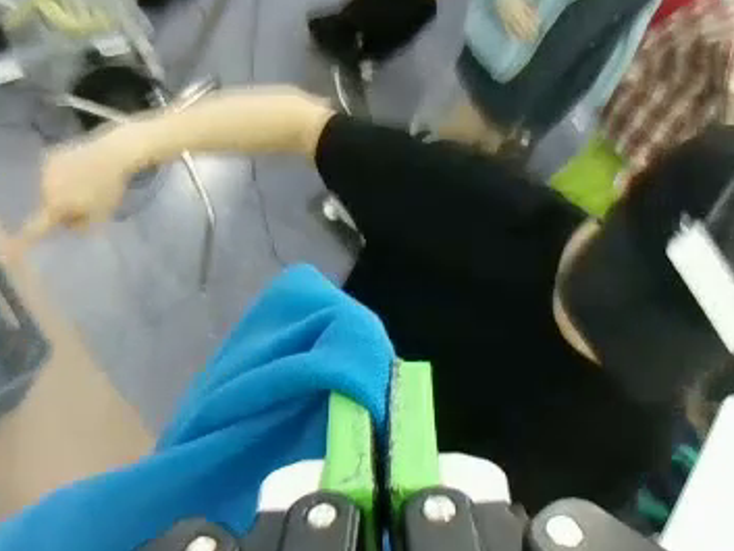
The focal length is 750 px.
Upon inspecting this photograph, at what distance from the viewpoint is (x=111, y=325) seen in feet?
6.342

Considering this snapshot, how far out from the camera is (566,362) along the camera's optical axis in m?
0.785

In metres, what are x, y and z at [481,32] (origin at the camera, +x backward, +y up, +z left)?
(-1.917, 0.645, -0.299)

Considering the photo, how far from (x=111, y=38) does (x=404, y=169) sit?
1.842 m

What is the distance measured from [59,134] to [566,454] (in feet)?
6.204

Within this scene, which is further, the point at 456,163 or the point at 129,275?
the point at 129,275

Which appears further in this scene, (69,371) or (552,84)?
(552,84)

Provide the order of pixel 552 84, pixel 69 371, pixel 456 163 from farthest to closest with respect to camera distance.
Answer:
1. pixel 552 84
2. pixel 69 371
3. pixel 456 163

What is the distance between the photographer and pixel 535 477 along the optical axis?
827 millimetres

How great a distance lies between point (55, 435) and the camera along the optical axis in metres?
0.852

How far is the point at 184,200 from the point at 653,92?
4.799 ft

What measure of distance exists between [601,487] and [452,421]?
0.626 ft

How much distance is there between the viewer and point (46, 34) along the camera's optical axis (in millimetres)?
2140

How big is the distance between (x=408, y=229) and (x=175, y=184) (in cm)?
163.3

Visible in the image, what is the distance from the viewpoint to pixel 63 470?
2.744 feet

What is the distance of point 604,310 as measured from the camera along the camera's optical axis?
564 millimetres

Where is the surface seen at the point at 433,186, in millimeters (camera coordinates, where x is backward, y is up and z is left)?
(-821, 98, -72)

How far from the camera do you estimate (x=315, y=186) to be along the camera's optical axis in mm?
2651

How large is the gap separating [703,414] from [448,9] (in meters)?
2.448

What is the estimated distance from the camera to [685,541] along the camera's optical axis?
4.440 feet

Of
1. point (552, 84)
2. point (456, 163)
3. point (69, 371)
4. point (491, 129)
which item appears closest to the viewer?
point (456, 163)

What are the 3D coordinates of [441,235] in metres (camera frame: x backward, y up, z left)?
(-0.821, 0.043, -0.081)
